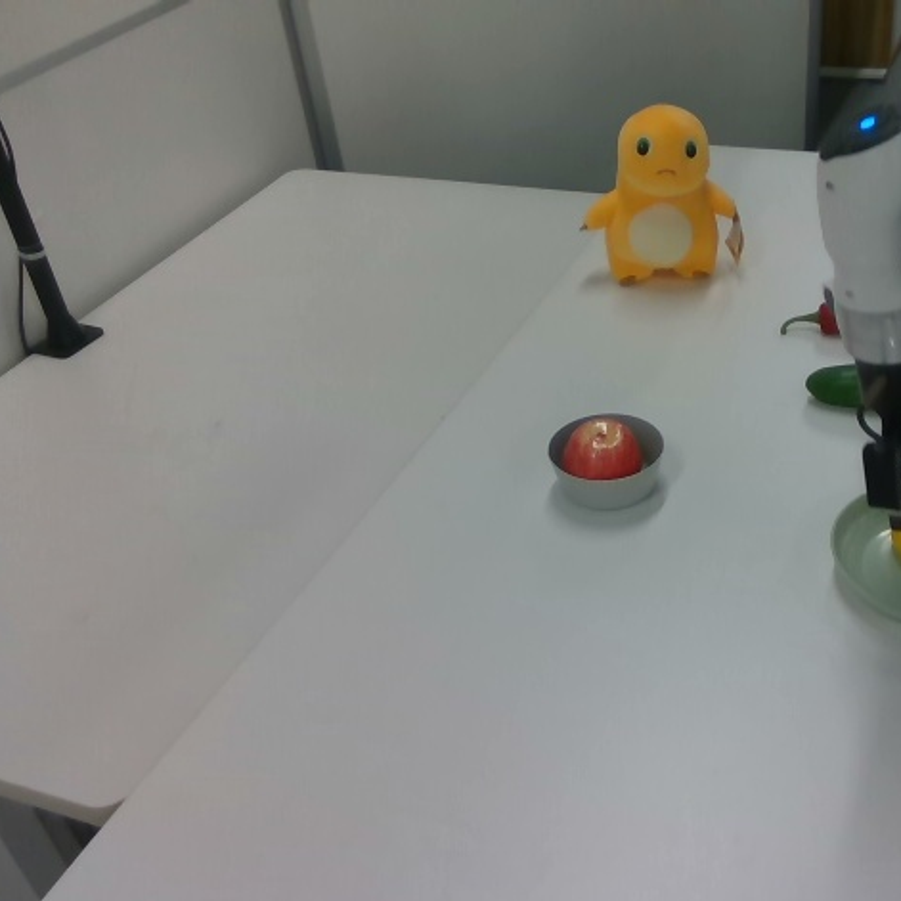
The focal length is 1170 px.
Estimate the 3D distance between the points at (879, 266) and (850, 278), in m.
0.03
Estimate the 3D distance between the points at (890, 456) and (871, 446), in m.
0.02
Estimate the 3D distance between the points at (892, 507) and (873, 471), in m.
0.04
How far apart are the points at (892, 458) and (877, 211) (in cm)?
20.2
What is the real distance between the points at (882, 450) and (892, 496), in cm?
4.1
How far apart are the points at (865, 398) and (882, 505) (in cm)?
8.8
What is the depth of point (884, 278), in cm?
84.4
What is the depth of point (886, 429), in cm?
93.6
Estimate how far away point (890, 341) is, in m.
0.87
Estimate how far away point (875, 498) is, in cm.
94.2
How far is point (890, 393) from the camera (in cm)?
91.1
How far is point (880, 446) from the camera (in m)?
0.92
